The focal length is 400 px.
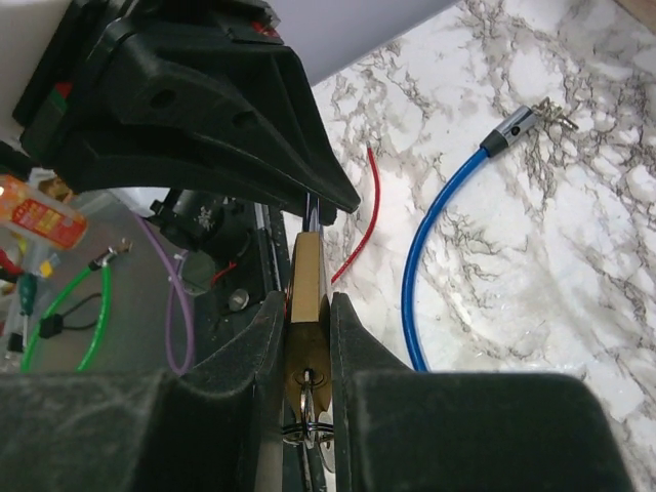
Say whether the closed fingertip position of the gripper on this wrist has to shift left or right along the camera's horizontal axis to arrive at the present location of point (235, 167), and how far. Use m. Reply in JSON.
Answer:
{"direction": "left", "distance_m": 0.034}

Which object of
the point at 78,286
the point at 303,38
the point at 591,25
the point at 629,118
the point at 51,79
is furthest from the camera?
the point at 78,286

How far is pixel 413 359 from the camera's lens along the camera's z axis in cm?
37.9

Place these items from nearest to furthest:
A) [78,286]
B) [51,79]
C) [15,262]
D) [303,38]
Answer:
[51,79] → [303,38] → [78,286] → [15,262]

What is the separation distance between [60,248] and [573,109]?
85.1 centimetres

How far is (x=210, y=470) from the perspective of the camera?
0.05 meters

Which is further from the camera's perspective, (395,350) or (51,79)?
(395,350)

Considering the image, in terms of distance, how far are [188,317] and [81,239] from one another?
0.38 meters

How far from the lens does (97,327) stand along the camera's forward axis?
61.4 centimetres

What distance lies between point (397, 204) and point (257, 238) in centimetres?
19.7

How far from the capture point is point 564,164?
0.41m

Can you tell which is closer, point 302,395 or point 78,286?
point 302,395

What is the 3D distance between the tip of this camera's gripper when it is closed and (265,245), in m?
0.40

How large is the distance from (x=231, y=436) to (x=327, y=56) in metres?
0.70

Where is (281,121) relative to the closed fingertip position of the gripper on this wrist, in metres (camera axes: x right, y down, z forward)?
(-0.015, -0.075, 0.025)

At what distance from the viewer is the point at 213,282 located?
0.55 metres

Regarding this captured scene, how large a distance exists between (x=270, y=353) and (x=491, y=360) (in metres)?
0.32

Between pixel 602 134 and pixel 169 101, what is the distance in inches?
17.05

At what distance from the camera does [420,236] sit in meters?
0.43

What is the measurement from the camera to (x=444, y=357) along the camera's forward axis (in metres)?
0.38

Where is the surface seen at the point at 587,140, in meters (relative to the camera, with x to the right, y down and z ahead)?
(0.261, -0.109, 0.404)

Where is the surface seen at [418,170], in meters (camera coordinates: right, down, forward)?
(0.106, -0.093, 0.483)

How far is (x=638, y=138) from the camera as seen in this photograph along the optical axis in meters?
0.38

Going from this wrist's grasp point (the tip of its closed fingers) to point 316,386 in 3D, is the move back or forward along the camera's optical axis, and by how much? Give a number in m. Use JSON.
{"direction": "back", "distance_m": 0.023}

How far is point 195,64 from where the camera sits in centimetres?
12.9

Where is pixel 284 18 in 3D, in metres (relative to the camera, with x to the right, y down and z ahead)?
(-0.070, -0.347, 0.604)
